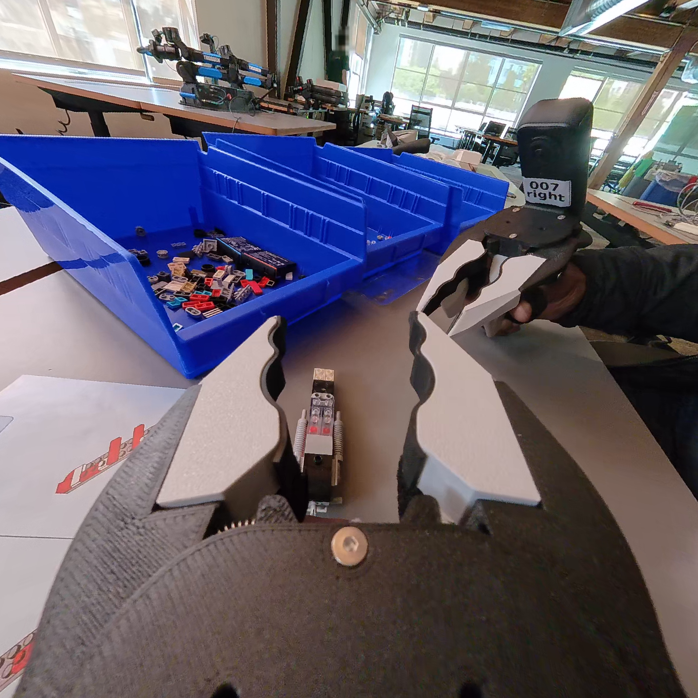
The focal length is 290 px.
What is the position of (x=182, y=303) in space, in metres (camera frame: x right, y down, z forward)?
(-0.159, -0.044, 0.279)

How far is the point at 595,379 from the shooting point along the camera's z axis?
0.992 feet

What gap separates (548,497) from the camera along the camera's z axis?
0.062m

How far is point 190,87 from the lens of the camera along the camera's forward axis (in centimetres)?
171.5

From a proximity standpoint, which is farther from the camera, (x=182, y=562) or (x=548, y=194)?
(x=548, y=194)

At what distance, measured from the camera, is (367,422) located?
0.715 feet

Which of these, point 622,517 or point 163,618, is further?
point 622,517

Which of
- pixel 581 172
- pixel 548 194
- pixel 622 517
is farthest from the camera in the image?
pixel 548 194

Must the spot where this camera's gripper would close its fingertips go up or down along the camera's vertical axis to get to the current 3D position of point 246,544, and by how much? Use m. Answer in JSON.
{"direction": "down", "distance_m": 0.050}

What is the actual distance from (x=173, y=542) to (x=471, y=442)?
6.7 centimetres

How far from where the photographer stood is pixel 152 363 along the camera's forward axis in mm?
226

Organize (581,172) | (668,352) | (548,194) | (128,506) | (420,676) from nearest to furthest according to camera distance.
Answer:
(420,676) < (128,506) < (581,172) < (548,194) < (668,352)

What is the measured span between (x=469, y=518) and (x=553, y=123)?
10.31 inches

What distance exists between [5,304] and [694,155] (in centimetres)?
709.5

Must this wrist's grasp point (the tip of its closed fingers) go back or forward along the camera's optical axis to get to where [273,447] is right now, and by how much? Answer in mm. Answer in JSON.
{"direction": "back", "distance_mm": 81}

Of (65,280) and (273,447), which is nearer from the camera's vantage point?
(273,447)

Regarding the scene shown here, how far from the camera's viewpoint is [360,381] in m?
0.248

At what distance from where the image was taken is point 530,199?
0.885 feet

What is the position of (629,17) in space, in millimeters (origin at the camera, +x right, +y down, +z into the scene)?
(4424, -5234, 4625)

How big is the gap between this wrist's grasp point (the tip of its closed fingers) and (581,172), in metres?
0.225

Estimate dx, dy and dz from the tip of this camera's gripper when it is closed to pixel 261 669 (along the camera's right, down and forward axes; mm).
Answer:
(-12, 58, -114)

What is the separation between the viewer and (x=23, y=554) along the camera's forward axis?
0.132 meters

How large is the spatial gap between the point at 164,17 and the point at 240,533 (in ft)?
14.751

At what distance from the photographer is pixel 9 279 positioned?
0.900 ft

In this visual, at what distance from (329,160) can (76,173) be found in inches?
14.20

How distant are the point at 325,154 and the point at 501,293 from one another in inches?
17.82

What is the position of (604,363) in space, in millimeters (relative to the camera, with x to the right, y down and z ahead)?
(293, 16, 336)
